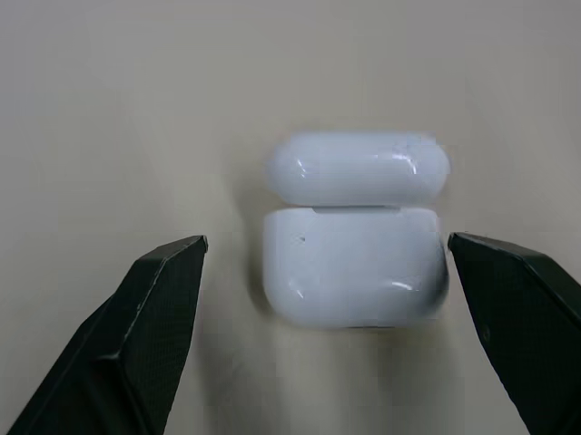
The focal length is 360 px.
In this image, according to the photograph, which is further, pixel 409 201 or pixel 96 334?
pixel 409 201

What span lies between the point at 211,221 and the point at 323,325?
0.053 meters

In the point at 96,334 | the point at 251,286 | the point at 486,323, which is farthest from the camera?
the point at 251,286

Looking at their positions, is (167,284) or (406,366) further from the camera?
(406,366)

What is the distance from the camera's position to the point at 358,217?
9.7 cm

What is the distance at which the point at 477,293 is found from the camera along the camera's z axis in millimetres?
83

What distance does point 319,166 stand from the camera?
9.5 cm

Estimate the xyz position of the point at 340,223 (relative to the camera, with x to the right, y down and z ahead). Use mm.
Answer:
(14, 1, 96)

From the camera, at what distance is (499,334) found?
7.6cm

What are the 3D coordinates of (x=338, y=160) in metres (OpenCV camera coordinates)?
(0.013, -0.016, 0.096)

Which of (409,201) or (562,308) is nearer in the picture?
(562,308)

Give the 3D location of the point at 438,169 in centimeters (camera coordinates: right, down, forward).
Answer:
(4.1, -1.4, 9.8)

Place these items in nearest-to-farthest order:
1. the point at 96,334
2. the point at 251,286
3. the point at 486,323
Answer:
the point at 96,334
the point at 486,323
the point at 251,286

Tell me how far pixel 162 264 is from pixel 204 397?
0.051m

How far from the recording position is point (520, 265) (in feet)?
0.230

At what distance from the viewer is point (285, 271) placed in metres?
0.093

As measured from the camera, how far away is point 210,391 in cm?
10.1

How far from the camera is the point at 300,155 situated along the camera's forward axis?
0.096 metres

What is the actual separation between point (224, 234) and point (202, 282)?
0.056 feet

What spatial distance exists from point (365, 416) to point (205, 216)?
0.256 feet

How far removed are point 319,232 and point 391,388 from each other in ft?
0.163

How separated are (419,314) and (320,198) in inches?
1.52

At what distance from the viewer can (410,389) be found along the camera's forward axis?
0.328 ft
